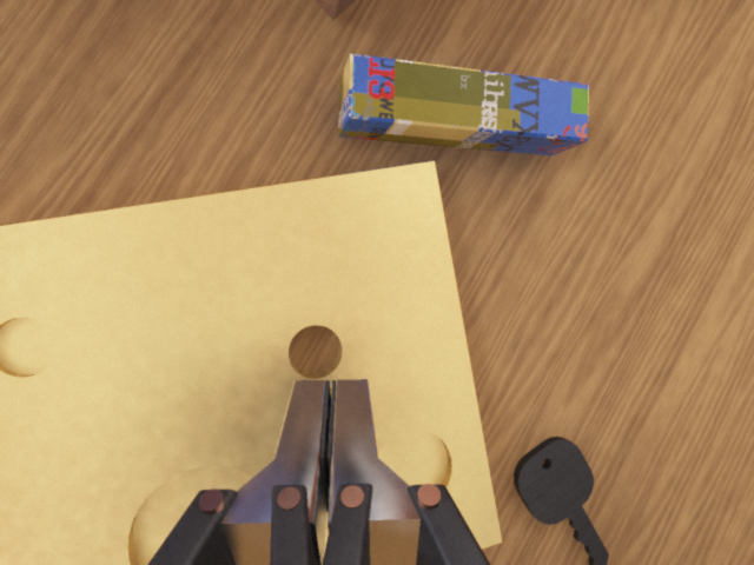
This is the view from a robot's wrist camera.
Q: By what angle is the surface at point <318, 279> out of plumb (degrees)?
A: roughly 90°
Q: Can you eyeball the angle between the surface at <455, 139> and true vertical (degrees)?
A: roughly 0°
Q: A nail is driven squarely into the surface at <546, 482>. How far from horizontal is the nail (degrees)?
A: roughly 90°
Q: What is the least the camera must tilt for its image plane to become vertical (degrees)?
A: roughly 77°
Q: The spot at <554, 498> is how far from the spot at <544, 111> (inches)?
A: roughly 5.3 in
